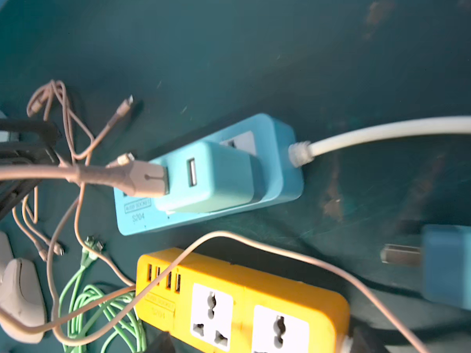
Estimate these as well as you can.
find the forward offset of the blue power strip at (260, 136) from the fingertips along the gripper's pointing direction
Report lengths in centimeters. Answer: About 8.9 centimeters
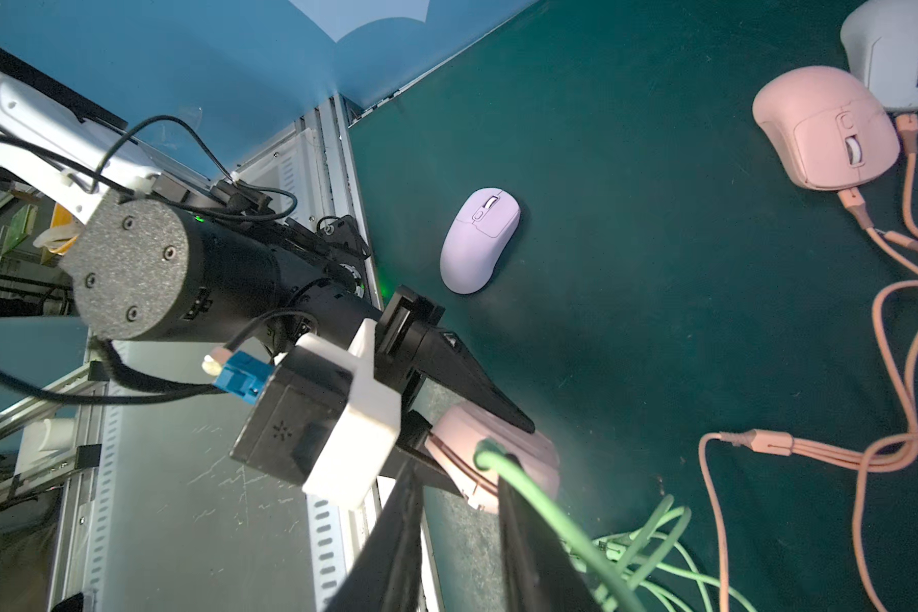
find the forward offset of the mouse at (487, 220) from the fingertips along the gripper's pointing direction
Report lengths in centimeters. Answer: About 28.1 centimeters
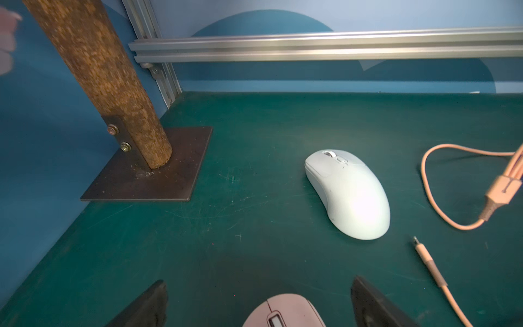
find the forward offset of the wireless mouse at (347, 186) from the fingertips along the gripper's pointing direction
Report lengths in centimeters. Answer: About 10.1 centimeters
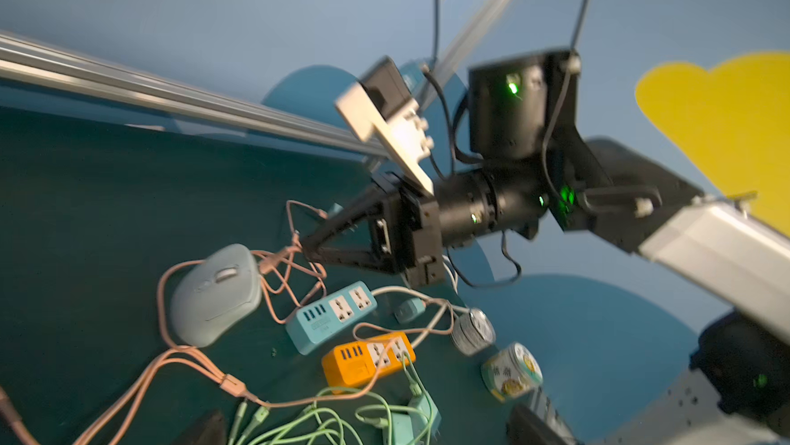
find the forward offset of the mouse at (217, 294) from the fingertips along the gripper's pointing direction
Report lengths in centimeters. Answer: About 14.1 centimeters
